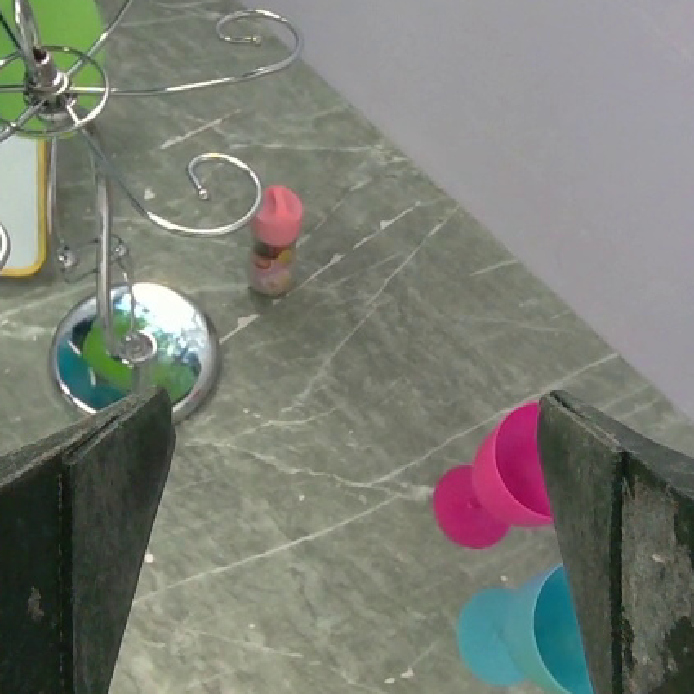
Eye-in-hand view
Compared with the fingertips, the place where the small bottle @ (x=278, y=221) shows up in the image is higher.
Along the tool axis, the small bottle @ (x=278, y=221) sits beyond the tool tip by 32.4 centimetres.
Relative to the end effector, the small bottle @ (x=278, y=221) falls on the left.
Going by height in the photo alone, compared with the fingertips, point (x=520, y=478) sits lower.
